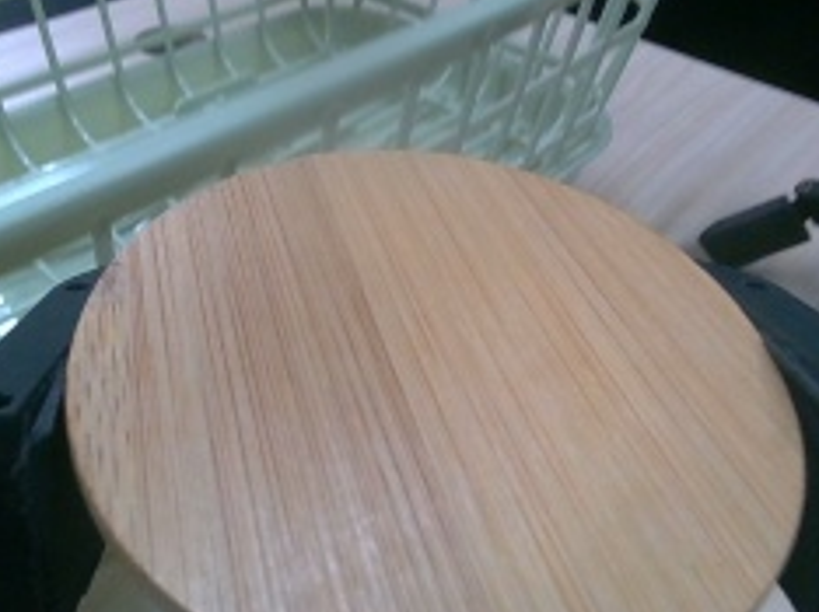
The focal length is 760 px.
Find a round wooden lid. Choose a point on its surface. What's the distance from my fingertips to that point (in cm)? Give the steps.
Where the fingertips would meet: at (401, 302), depth ≈ 11.2 cm
Round wooden lid: at (439, 442), depth ≈ 6.8 cm
Forward = object depth - fingertip depth = 6.8 - 11.2 = -4.4 cm
Right of the fingertips ≈ -0.1 cm
Down from the fingertips ≈ 1.0 cm
Straight-line distance = √(forward² + right² + down²) = √((-4.4)² + (-0.1)² + 1.0²) = 4.5 cm
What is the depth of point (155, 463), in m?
0.064
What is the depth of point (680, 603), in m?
0.057
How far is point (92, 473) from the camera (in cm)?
6.4
